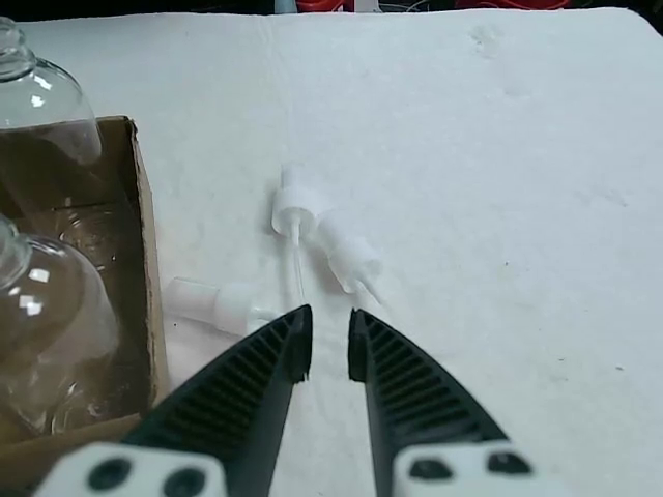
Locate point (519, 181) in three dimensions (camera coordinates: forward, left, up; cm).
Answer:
(30.7, -11.7, 4.4)

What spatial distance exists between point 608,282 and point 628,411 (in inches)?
2.93

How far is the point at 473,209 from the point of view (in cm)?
28.8

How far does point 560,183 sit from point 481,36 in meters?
0.18

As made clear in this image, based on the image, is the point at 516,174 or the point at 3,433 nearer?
the point at 3,433

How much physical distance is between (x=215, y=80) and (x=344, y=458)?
0.905 ft

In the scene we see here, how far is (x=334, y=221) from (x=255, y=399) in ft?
0.55

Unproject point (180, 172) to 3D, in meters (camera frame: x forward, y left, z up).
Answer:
(0.285, 0.098, 0.047)

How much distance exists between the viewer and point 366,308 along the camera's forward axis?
237mm

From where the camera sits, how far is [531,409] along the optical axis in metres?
0.21

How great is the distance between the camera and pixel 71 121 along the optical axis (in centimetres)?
18.8

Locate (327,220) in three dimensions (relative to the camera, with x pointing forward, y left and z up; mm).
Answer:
(256, 7, 16)

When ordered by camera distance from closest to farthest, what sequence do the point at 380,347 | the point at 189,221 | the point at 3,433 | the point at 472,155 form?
1. the point at 380,347
2. the point at 3,433
3. the point at 189,221
4. the point at 472,155

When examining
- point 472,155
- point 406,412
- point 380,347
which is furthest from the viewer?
point 472,155

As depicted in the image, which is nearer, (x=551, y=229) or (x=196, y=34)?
(x=551, y=229)

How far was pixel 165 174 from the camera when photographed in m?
0.28

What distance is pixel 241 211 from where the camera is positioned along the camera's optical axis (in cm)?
27.0

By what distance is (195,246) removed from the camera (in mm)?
252

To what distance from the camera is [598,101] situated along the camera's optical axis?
14.67 inches

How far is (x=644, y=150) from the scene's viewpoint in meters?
0.34

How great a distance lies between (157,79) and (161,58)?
0.03 meters

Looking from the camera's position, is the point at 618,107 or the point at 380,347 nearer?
the point at 380,347

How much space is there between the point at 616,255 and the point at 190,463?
0.902 feet
